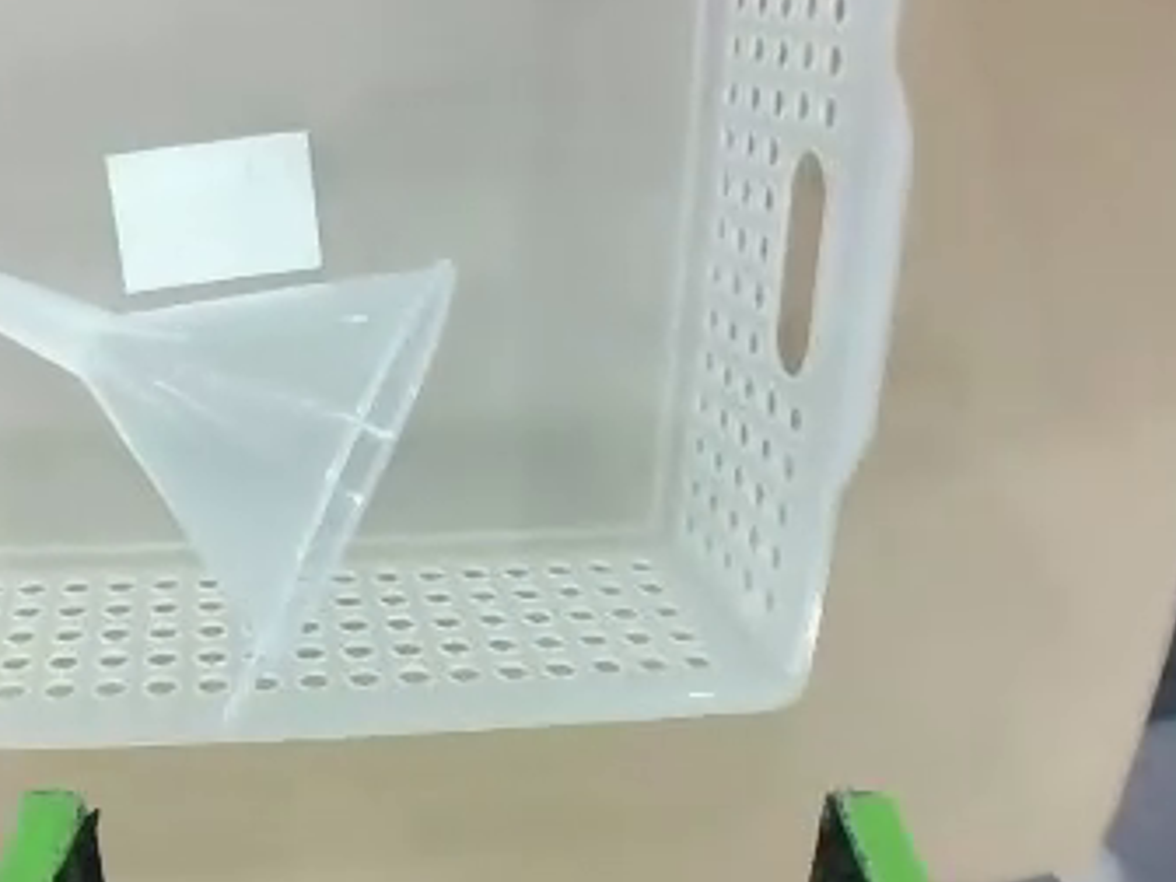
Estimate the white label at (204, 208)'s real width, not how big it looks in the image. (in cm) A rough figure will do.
3cm
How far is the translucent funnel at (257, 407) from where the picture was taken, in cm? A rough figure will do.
33cm
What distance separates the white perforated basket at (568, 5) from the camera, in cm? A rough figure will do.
31cm
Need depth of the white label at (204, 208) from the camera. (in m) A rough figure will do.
0.31m
